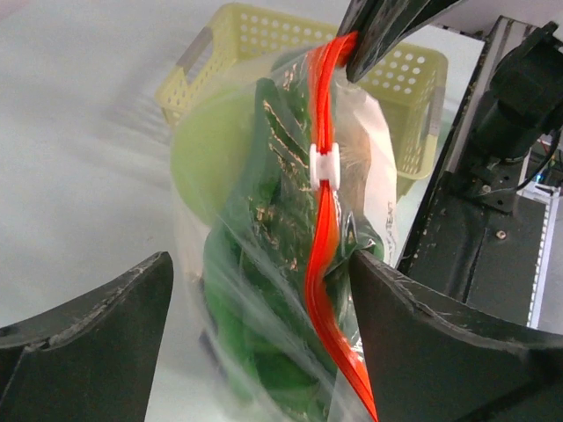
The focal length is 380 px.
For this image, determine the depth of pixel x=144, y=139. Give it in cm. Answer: Somewhere near 48 centimetres.
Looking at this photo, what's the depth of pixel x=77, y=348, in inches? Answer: I'd say 3 inches.
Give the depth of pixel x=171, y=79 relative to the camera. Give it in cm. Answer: Around 41 centimetres.
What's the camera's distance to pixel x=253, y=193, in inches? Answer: 6 inches, roughly.
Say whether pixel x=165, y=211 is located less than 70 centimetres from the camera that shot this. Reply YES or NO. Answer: YES
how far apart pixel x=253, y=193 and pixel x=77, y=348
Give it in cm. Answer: Estimated: 9 centimetres.
